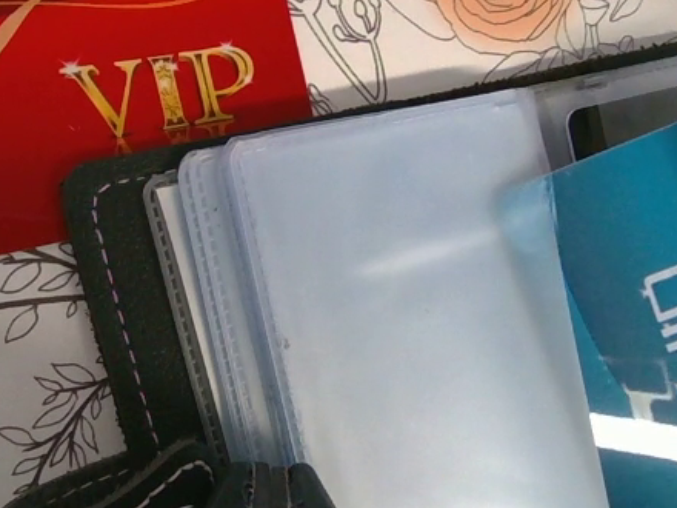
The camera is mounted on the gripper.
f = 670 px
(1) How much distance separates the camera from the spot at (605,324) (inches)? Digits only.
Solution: 4.5
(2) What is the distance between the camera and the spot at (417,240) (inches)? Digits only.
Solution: 4.0
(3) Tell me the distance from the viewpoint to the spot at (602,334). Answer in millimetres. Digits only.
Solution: 114
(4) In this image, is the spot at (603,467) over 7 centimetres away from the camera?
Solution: Yep.
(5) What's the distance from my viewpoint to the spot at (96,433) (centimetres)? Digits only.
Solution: 9.2
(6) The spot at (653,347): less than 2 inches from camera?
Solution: Nope.
